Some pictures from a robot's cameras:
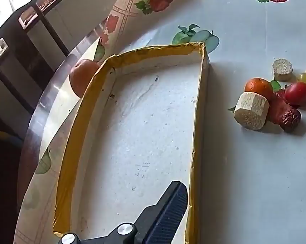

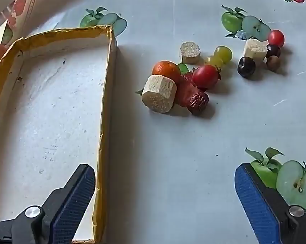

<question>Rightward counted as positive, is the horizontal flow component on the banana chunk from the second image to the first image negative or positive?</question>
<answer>positive</answer>
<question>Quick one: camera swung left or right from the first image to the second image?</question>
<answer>right</answer>
